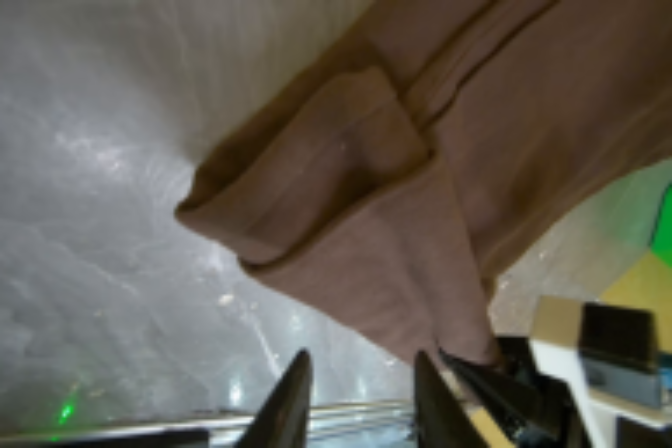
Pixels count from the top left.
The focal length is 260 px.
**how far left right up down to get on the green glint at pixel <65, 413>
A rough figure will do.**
18 cm to the left and 8 cm down

